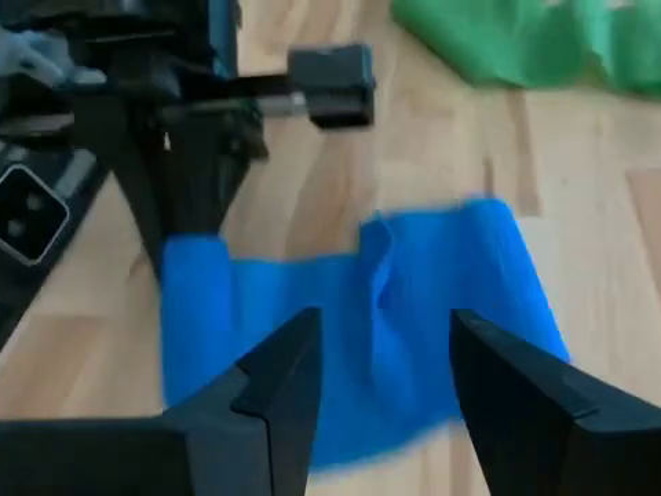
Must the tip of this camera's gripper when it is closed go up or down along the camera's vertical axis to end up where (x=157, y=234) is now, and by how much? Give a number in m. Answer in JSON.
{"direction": "up", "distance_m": 0.025}

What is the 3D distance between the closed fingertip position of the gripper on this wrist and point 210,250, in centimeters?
10.8

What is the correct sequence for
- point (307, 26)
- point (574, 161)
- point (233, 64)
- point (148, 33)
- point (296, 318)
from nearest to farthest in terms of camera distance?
point (296, 318)
point (148, 33)
point (233, 64)
point (574, 161)
point (307, 26)

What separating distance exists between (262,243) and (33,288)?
0.134 meters

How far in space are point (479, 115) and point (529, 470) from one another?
9.72 inches

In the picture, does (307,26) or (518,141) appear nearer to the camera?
(518,141)

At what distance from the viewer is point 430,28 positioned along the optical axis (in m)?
0.323

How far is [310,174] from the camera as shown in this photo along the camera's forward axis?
271 mm

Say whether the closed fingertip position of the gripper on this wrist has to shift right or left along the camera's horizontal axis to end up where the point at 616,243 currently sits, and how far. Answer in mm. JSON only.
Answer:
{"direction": "right", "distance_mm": 121}

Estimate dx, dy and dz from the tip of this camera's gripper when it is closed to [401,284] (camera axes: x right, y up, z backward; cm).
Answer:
(1.9, 0.2, -10.2)

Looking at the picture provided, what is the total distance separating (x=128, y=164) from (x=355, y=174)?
12.4cm

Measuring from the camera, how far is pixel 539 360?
2.95 inches

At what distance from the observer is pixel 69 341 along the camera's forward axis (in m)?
0.231

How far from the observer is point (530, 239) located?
0.707 feet

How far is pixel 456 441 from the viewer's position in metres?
0.169

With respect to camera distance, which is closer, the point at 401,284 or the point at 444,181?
the point at 401,284

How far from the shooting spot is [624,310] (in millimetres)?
185

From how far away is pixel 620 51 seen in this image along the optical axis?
0.273 meters

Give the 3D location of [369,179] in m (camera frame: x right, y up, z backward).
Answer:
(0.023, 0.040, -0.259)

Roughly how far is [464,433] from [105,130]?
7.52 inches

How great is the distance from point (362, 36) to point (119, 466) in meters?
0.371

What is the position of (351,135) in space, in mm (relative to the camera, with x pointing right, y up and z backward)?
(14, 72, -286)

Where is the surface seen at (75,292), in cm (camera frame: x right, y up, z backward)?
(-14.1, -2.5, -24.9)

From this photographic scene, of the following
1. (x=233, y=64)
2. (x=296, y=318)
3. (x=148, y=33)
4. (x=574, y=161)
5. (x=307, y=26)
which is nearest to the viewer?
(x=296, y=318)

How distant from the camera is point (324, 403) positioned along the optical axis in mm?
187

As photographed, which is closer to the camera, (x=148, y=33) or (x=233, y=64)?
(x=148, y=33)

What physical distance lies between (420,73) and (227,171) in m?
0.171
